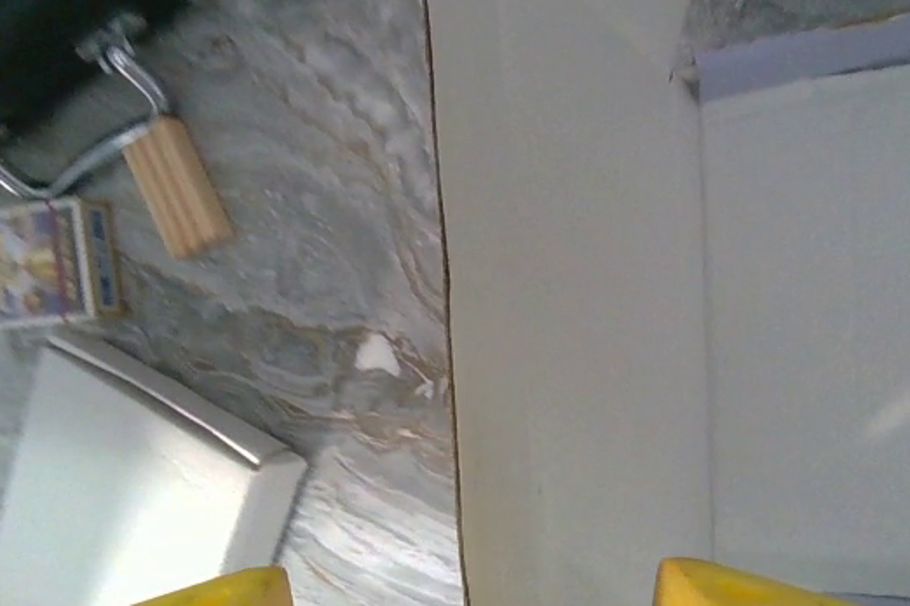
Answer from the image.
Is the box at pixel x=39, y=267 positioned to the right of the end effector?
No
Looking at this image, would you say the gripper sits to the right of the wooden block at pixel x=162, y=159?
Yes
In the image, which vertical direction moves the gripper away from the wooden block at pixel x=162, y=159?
Down
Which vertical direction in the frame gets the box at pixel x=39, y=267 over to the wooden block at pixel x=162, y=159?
Up
